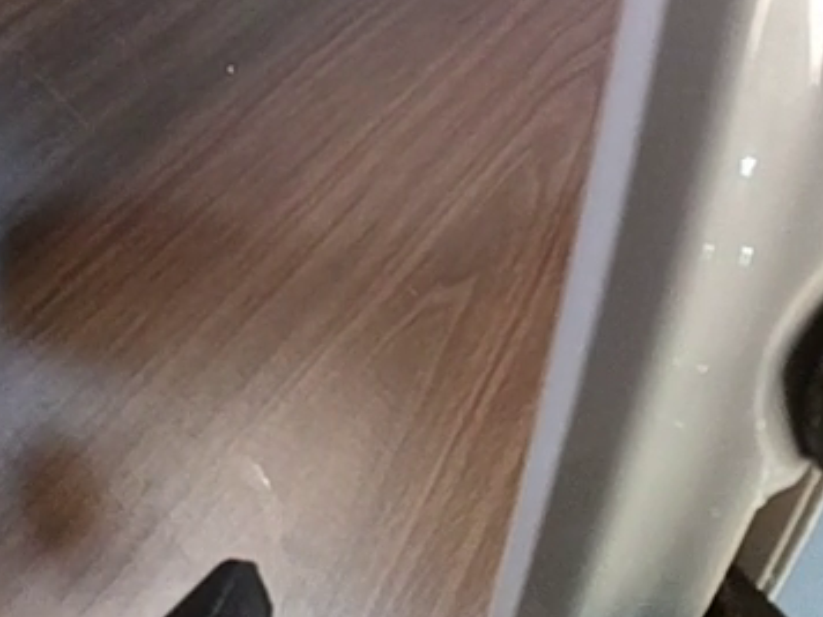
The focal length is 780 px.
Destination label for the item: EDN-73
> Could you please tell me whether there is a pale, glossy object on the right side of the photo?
Yes, a pale, glossy object runs along the right side.
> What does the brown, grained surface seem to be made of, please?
Wood or wood-look laminate
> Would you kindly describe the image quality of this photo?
Somewhat soft and blurry, with glare
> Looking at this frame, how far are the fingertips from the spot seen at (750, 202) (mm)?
68 millimeters
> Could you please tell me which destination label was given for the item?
The destination label given for the item is EDN-73.
